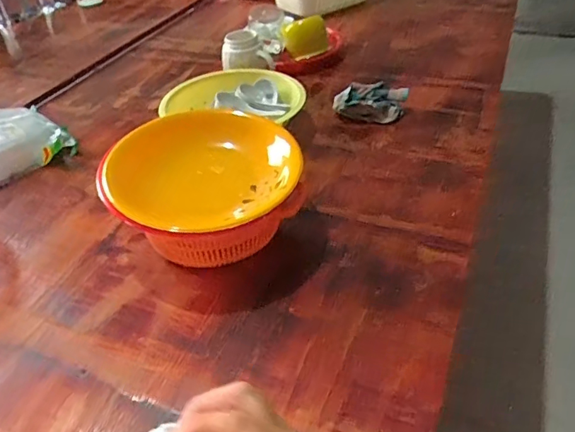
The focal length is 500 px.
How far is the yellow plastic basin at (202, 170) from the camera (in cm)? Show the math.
Edge pixels: (101, 179), (303, 163)
Real size ≈ 25.9 cm
Size in pixels = sqrt((303 - 101)^2 + (179 - 163)^2) = 203 px
Distance from the camera = focal length * real size / size in pixels = 500 * 25.9 / 203 = 63.8 cm
